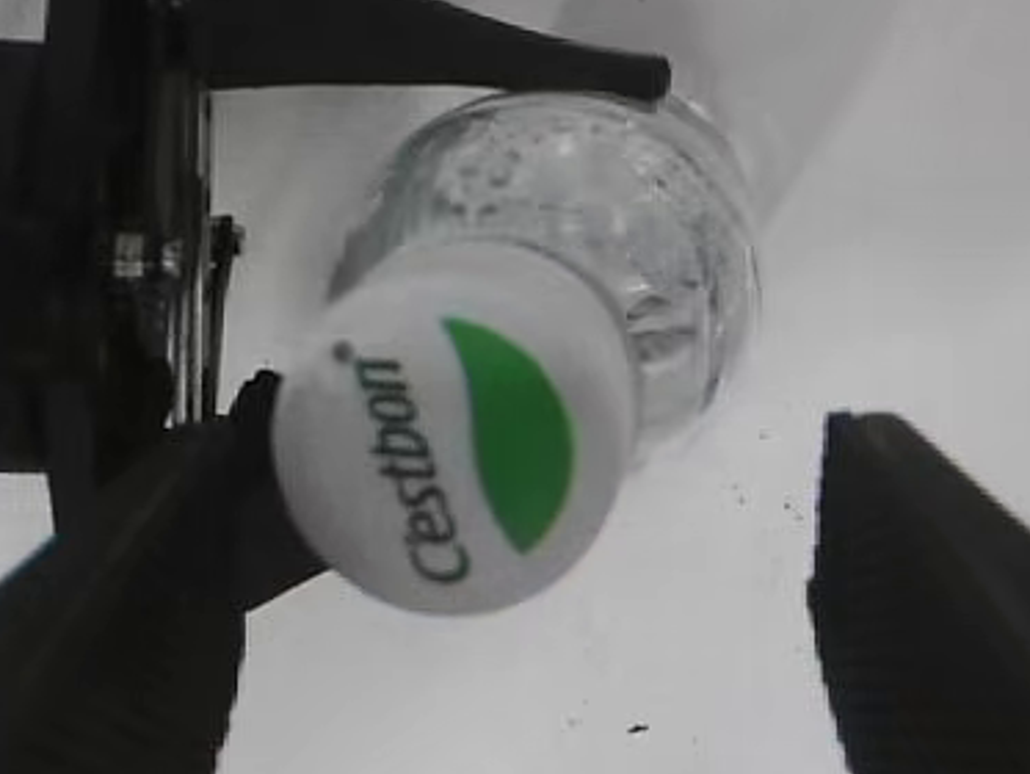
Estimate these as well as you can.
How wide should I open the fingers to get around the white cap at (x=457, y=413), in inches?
1.1
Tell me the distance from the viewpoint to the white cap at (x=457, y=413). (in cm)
11.3
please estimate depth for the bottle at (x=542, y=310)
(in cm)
11.6
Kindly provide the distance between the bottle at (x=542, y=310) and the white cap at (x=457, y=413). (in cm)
1.1
